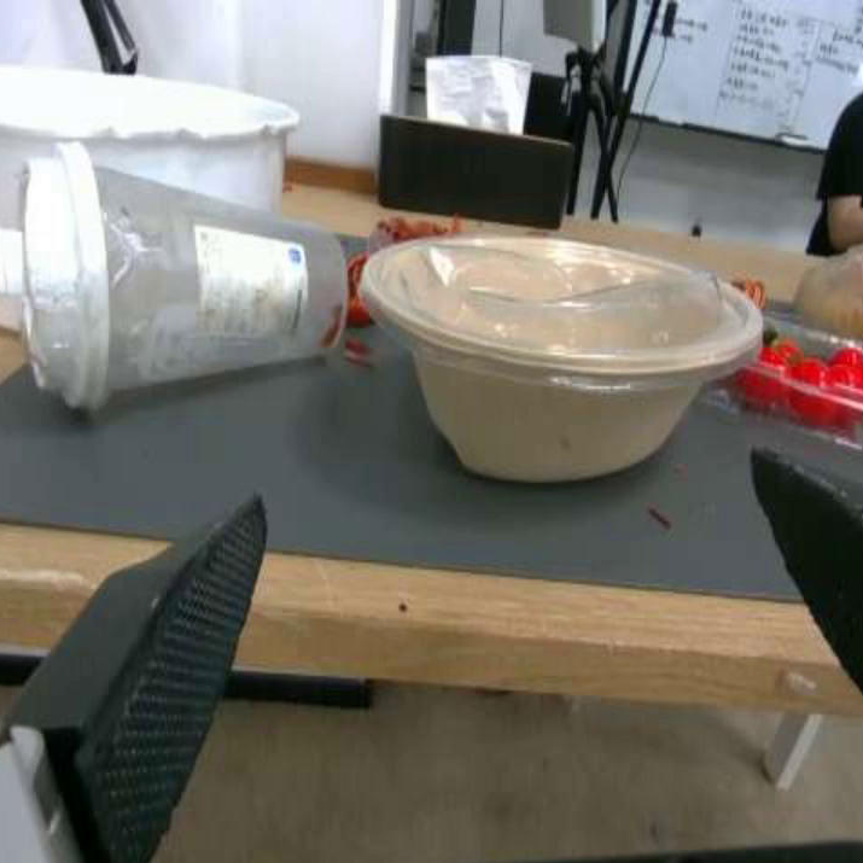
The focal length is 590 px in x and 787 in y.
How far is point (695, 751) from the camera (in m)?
1.179
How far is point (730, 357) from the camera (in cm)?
25.4
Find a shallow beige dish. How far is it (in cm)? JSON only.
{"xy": [518, 375], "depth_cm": 22.2}
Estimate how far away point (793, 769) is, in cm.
112.7
